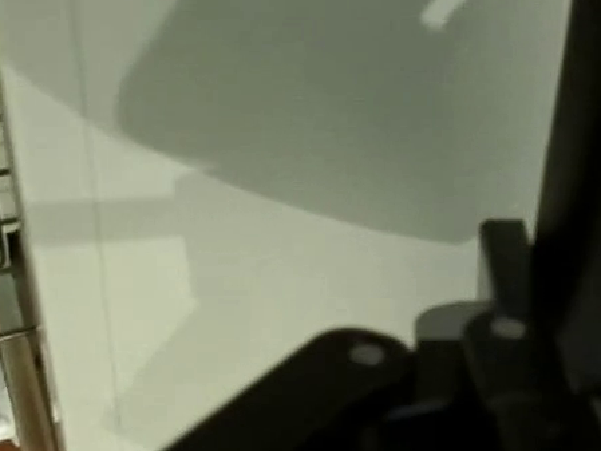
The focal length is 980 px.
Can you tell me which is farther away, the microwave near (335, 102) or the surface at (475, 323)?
The microwave near (335, 102).
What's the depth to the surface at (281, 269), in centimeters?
18.8 cm.
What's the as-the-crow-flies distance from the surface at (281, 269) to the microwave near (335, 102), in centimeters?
3.8 cm.
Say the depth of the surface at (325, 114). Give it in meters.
0.165 m.
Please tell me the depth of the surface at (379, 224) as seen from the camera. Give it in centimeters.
18.8 cm.
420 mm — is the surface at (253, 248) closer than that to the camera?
Yes.
